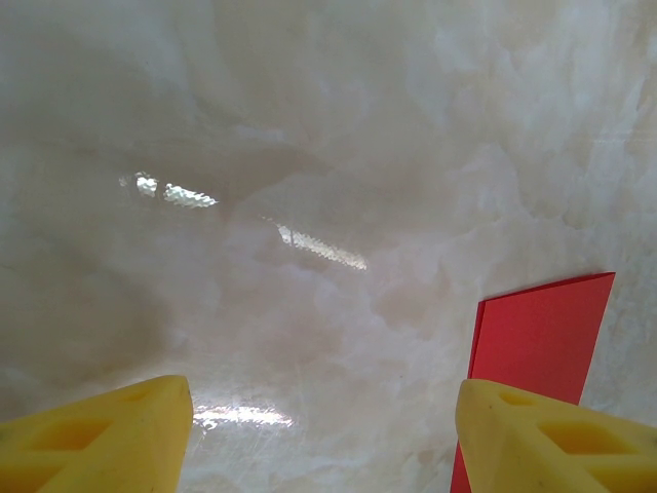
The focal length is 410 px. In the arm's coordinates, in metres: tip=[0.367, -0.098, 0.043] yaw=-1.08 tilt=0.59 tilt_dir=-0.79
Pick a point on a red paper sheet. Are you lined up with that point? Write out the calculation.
Red paper sheet: pixel (535, 338)
Where the gripper would land: (270, 342)
Gap right in the image ~ 0.134 m
Gap up in the image ~ -0.036 m
Image right, in the arm's axes = (cos(yaw), sin(yaw)) = (cos(-1.08), sin(-1.08)) = (0.471, -0.882)
Image up, in the arm's axes = (-sin(yaw), cos(yaw)) = (0.882, 0.471)
Move = gap right * image right + gap up * image up = 0.134 * (0.471, -0.882) + (-0.036) * (0.882, 0.471) = (0.031, -0.135) m
Goal = tip + move = (0.367, -0.098) + (0.031, -0.135) = (0.398, -0.233) m
Distance to move = sqrt(0.031**2 + (-0.135)**2) = 0.139 m
Lined up (within 0.02 m)? 0.139 >= 0.02, so no
